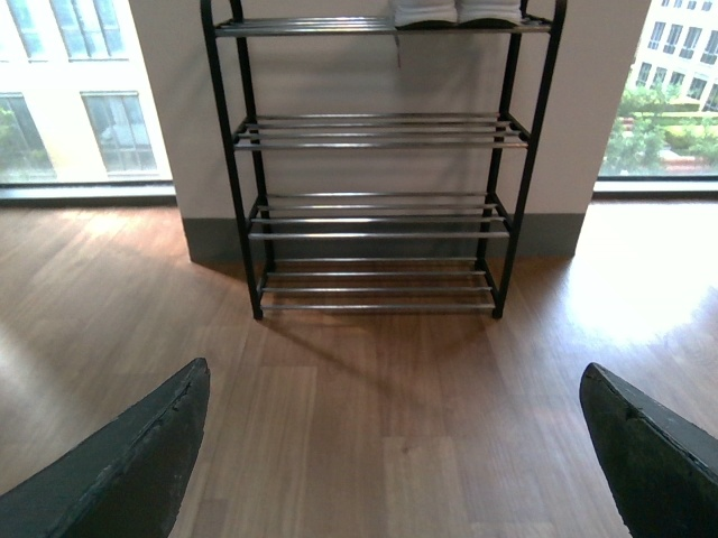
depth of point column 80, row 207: 55.4 inches.
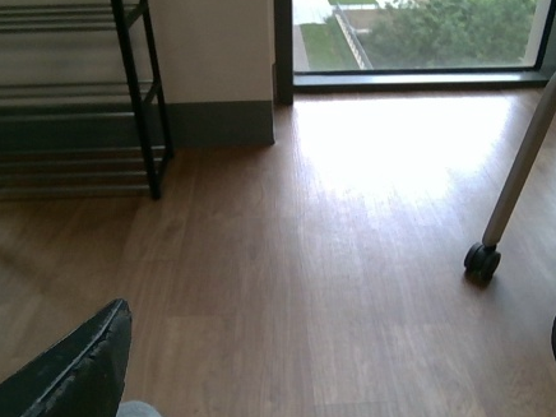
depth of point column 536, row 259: 34.2 inches.
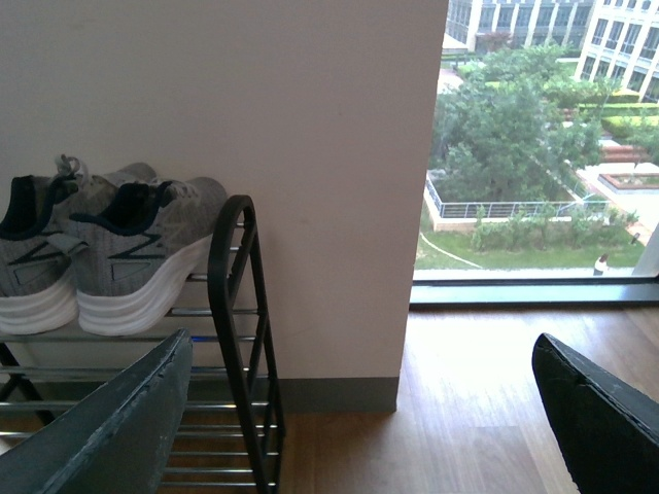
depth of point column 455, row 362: 40.7 inches.
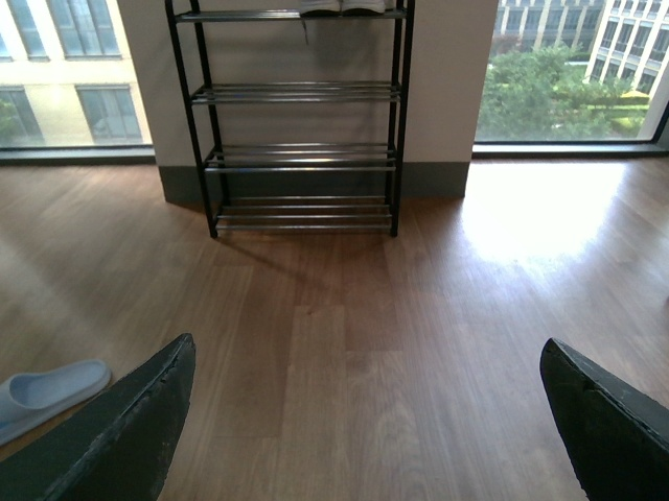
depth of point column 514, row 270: 38.7 inches.
